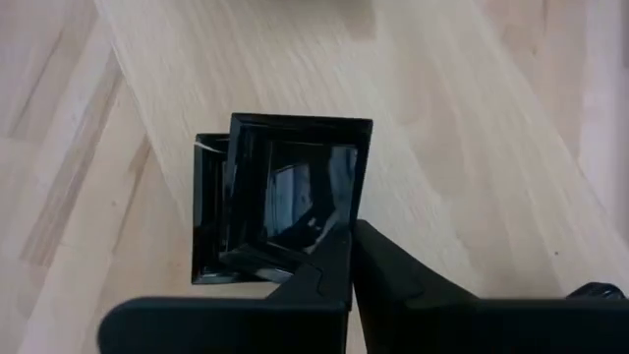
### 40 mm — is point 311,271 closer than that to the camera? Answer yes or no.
No.

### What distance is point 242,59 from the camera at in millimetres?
164

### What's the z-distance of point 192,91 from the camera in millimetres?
159

